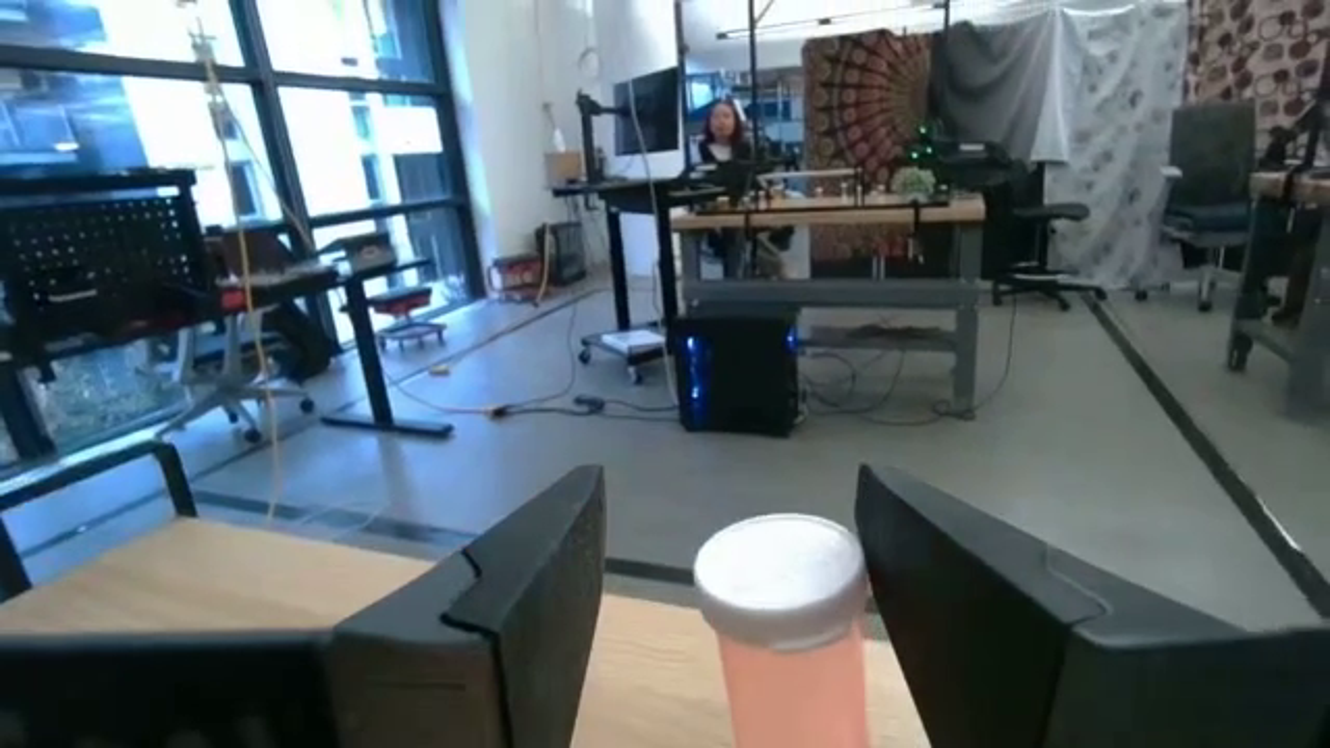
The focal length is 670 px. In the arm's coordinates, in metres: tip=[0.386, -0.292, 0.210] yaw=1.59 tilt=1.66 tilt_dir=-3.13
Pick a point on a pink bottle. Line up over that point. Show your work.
Pink bottle: pixel (778, 568)
Going straight down, the gripper lands at: (747, 536)
Gap right in the image: about 0.004 m
Gap up in the image: about -0.009 m
Image right, in the arm's axes = (cos(yaw), sin(yaw)) = (cos(1.59), sin(1.59)) = (-0.019, 1.000)
Image up, in the arm's axes = (-sin(yaw), cos(yaw)) = (-1.000, -0.019)
Move = gap right * image right + gap up * image up = 0.004 * (-0.019, 1.000) + (-0.009) * (-1.000, -0.019) = (0.009, 0.004) m
New position = tip + move = (0.386, -0.292) + (0.009, 0.004) = (0.395, -0.288) m
Length of the move = sqrt(0.009^2 + 0.004^2) = 0.010 m
Lined up to begin with (within 0.02 m)? 0.010 < 0.02, so yes
